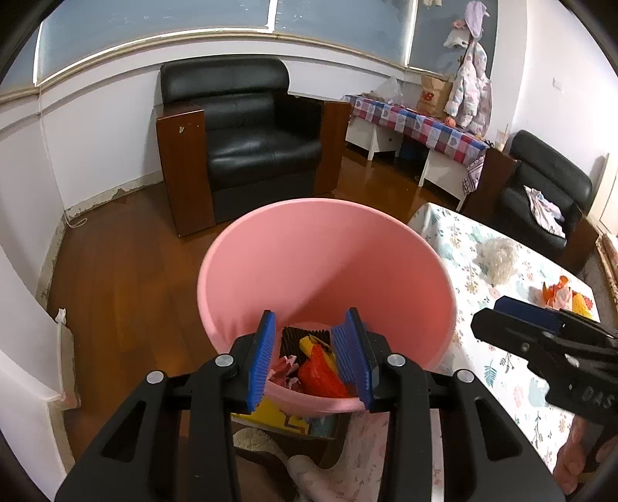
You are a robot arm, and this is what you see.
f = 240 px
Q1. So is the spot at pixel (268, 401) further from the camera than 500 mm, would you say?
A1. no

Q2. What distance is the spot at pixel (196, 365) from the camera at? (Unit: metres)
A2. 0.576 m

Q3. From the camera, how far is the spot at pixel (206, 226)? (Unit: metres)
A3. 0.992 m

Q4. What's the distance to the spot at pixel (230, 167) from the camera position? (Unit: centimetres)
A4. 85.8 cm

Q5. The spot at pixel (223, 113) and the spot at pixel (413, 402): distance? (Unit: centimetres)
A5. 137.1 cm

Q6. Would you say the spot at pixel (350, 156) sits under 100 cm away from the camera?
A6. no

